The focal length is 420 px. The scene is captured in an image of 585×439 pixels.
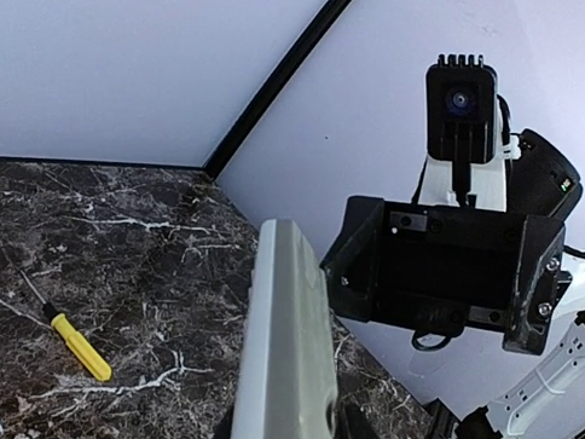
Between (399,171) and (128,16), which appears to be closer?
(128,16)

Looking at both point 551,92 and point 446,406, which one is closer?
point 551,92

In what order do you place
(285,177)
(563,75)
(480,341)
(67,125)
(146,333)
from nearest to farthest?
(146,333)
(67,125)
(563,75)
(480,341)
(285,177)

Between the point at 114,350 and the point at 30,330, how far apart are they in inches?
3.74

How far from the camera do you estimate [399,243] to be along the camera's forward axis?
221mm

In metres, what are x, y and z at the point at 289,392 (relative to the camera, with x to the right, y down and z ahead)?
(-0.001, 0.034, 0.077)

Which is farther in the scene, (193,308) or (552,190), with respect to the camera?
(193,308)

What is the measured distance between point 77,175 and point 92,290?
0.756 feet

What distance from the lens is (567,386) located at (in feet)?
1.43

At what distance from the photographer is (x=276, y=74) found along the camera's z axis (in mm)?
883

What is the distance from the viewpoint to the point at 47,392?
31.6cm

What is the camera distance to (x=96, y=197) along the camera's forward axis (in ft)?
1.91

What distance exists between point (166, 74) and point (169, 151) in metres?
0.20

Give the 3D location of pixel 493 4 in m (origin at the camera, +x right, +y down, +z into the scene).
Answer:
(0.404, -0.424, 0.682)

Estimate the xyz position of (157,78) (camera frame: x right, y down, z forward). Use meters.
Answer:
(-0.230, -0.240, 0.655)

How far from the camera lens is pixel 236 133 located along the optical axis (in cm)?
93.8

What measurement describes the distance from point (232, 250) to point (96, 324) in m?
0.34

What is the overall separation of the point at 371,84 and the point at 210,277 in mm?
501

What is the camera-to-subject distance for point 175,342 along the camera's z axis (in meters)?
0.48

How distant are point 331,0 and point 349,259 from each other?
811mm

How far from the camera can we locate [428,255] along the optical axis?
0.21 metres

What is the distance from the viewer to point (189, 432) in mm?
388

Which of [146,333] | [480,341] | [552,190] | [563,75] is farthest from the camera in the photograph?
[480,341]
